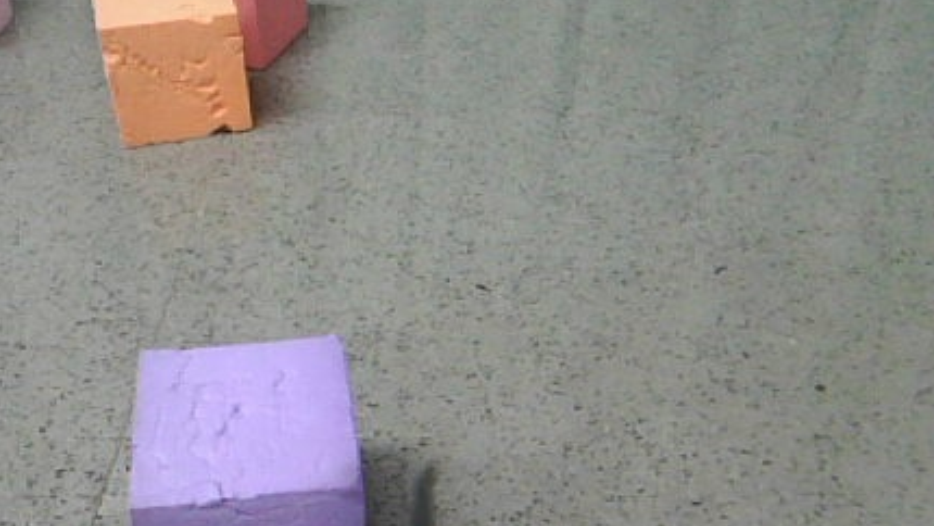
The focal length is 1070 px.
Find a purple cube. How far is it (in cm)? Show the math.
Pixel: (246, 494)
Opposite edges: (132, 502), (361, 484)
Span in pixels = sqrt((361 - 132)^2 + (502 - 484)^2) = 230 px
Physical span ≈ 5.7 cm
Depth = focal length * physical span / span in pixels = 1070 * 5.7 / 230 = 26.5 cm
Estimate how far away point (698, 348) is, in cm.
38.8
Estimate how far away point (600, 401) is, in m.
0.370
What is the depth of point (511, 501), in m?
0.336
